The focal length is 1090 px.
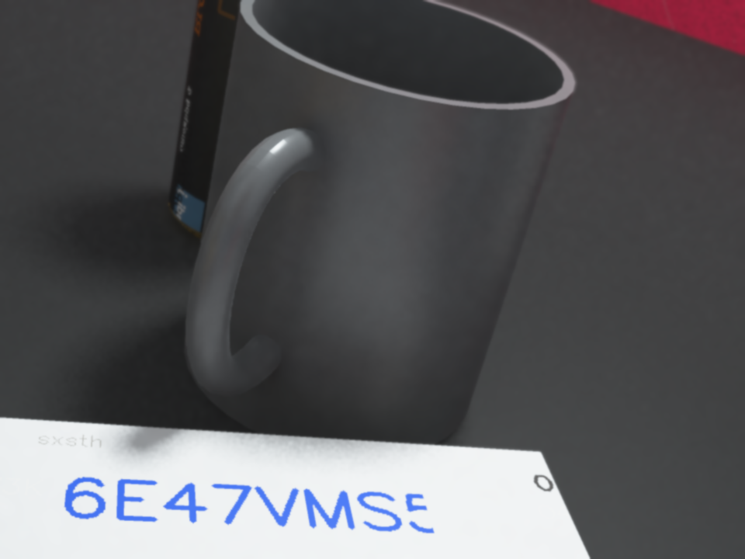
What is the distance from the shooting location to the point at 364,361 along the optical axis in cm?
28.1

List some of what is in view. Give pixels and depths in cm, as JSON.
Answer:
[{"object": "mug", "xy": [366, 213], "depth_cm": 26.0}]

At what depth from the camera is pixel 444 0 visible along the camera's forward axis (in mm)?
742

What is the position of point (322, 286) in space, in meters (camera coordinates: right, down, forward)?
(-0.012, 0.002, 0.271)

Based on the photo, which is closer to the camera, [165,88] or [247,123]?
[247,123]

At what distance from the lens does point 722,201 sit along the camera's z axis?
52.9 cm

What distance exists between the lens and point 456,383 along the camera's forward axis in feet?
0.99

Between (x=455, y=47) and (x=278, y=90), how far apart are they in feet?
0.28

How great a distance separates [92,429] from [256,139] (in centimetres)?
8.0

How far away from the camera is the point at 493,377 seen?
34.8 cm

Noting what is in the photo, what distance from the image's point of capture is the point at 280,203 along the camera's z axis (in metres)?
0.27

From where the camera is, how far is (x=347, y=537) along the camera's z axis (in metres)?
0.23

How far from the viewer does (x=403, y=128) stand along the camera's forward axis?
0.817ft

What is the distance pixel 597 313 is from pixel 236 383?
0.18m

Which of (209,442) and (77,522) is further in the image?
(209,442)

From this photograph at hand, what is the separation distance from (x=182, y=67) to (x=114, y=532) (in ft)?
1.12

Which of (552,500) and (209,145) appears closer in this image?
(552,500)

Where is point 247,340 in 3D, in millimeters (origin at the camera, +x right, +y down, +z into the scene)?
(-33, 16, 288)
